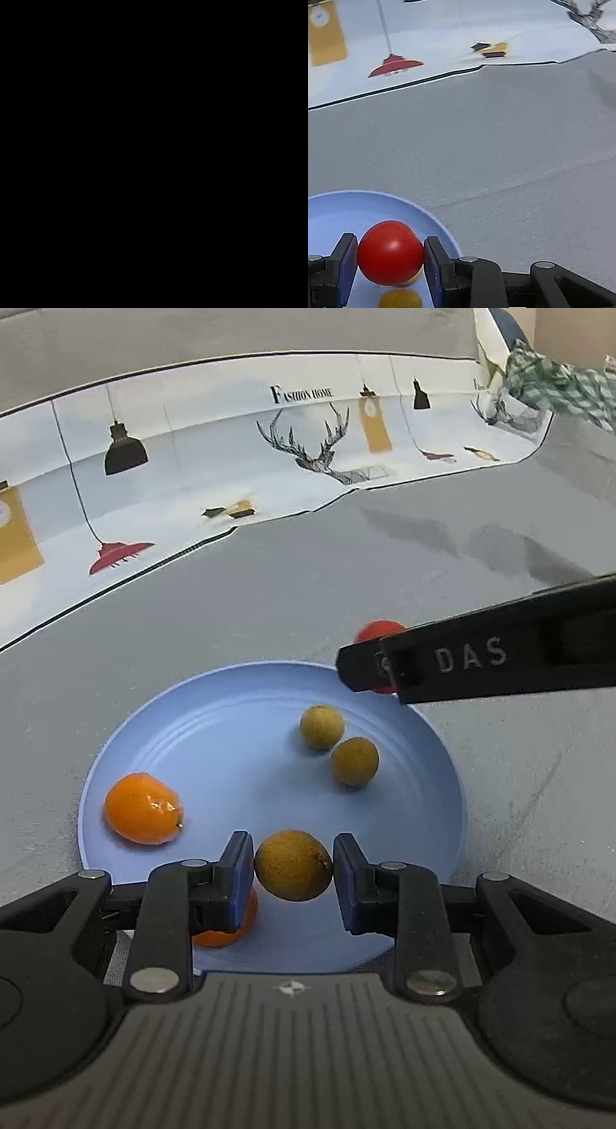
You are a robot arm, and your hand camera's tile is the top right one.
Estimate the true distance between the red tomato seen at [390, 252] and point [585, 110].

12.5 in

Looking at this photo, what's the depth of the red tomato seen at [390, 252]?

5.1 in

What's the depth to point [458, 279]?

4.0 in

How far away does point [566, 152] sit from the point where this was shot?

13.3 in

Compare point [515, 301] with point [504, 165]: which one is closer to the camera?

point [515, 301]

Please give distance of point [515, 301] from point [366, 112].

14.1 in

